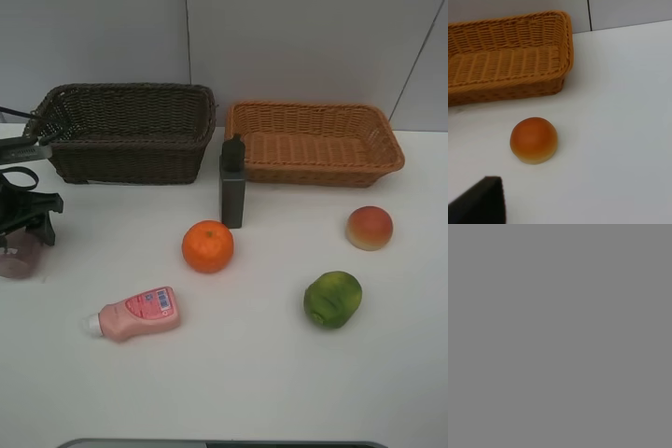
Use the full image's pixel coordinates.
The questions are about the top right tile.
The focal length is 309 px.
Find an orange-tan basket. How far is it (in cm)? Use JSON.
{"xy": [498, 85], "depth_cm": 47.6}
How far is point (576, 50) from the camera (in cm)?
62.4
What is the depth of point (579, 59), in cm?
60.3
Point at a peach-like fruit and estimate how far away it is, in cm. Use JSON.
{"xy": [533, 140], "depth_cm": 42.2}
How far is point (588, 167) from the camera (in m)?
0.44
